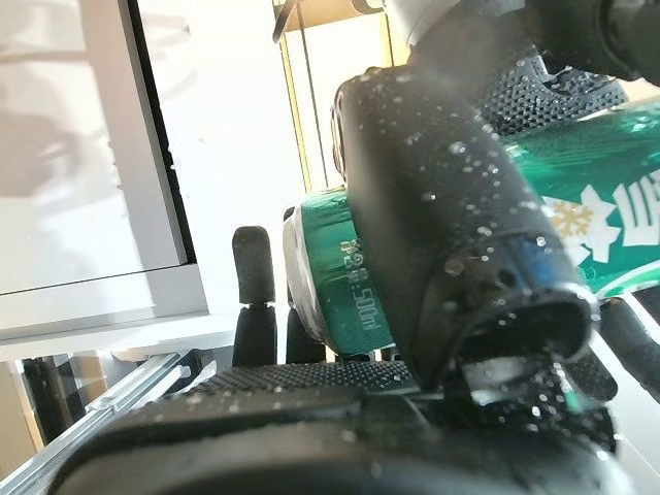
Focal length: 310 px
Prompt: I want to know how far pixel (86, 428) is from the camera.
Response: The camera is 306 mm from pixel (86, 428).

